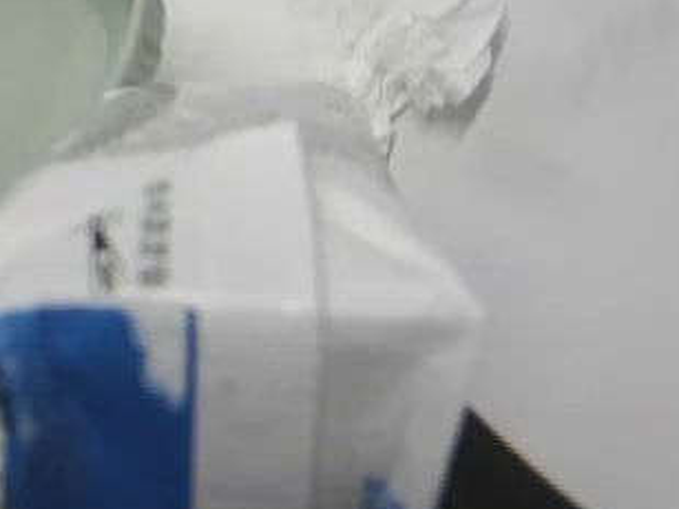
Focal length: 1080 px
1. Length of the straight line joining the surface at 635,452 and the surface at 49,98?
Approximately 243 mm.
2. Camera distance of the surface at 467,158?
About 399 mm from the camera.
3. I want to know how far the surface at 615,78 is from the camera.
Maybe 400 mm.
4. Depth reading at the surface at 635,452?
The camera is 397 mm from the surface at 635,452.
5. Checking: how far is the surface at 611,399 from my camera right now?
It's roughly 397 mm from the lens.
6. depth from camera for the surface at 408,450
Looks like 81 mm.
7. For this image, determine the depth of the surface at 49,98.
About 390 mm.
